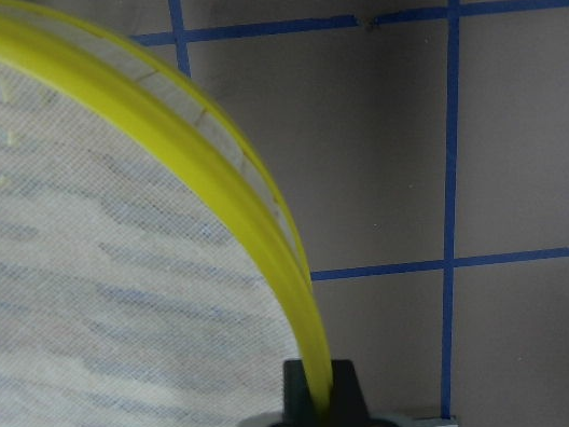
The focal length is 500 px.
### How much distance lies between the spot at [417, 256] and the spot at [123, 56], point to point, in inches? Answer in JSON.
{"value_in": 16.6}

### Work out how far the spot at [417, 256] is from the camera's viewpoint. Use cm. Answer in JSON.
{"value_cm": 49.9}

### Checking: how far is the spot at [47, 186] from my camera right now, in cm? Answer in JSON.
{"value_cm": 15.0}

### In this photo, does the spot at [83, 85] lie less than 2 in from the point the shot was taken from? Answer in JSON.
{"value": false}

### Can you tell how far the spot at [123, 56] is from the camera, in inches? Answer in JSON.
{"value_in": 4.8}

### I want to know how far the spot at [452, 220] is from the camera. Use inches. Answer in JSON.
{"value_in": 19.2}

